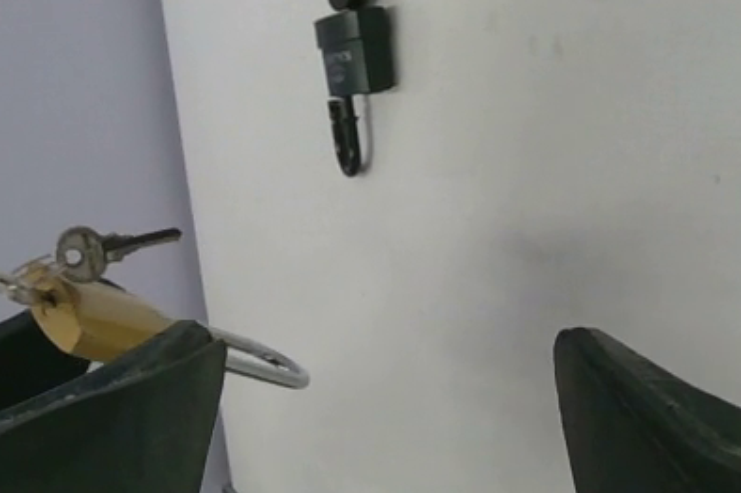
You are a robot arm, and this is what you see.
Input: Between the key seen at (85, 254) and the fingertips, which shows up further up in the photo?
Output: the key seen at (85, 254)
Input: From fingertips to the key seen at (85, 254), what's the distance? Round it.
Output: ~15 cm
